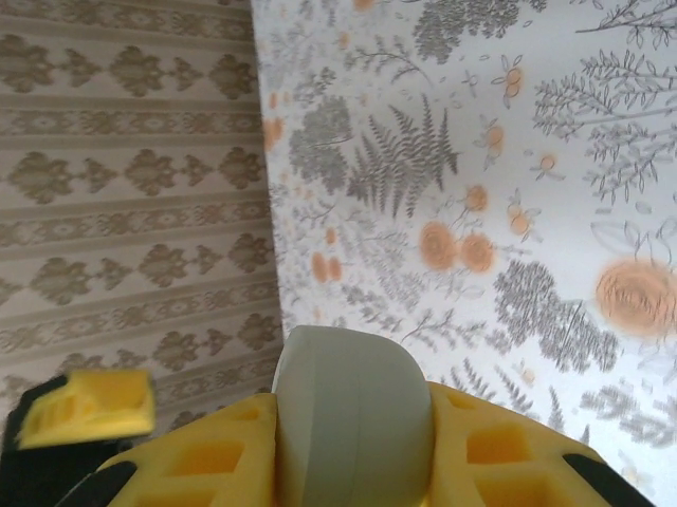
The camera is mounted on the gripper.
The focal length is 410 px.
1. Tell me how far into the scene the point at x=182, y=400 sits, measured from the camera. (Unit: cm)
67.9 cm.
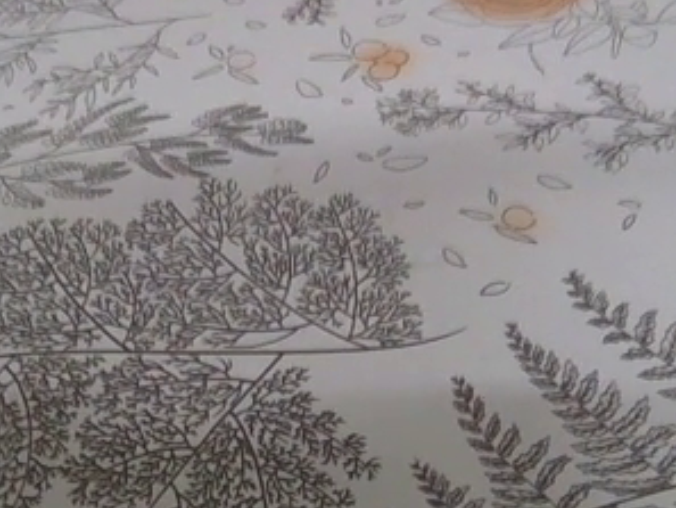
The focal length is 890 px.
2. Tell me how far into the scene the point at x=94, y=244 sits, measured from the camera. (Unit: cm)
21.8 cm.
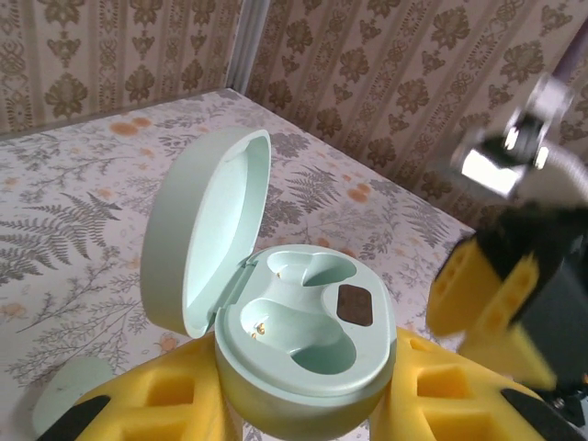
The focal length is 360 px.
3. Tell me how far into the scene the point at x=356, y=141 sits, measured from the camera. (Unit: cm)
82.9 cm.
